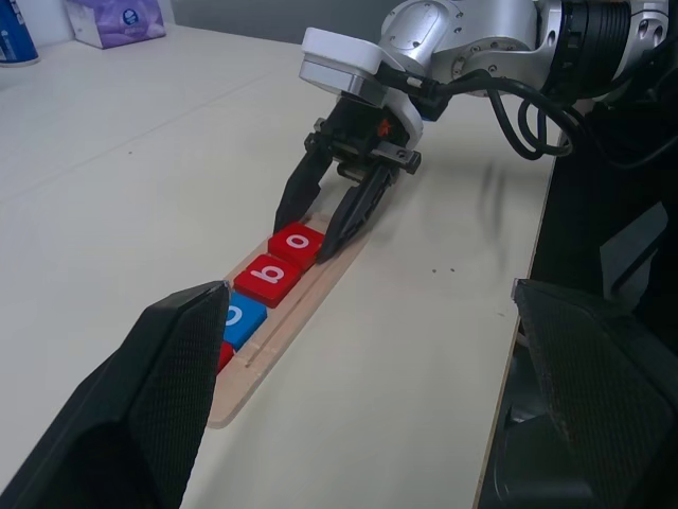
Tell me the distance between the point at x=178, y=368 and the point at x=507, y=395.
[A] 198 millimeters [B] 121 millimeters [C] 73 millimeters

A

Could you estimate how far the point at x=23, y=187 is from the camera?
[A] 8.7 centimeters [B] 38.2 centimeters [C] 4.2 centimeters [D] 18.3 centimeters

B

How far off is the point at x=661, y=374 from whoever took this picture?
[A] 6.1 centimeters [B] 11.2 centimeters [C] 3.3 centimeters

A

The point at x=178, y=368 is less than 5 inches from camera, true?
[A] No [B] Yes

B

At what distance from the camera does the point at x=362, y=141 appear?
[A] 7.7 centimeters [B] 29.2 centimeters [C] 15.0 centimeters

B

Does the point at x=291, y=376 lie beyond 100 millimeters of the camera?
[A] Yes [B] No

A

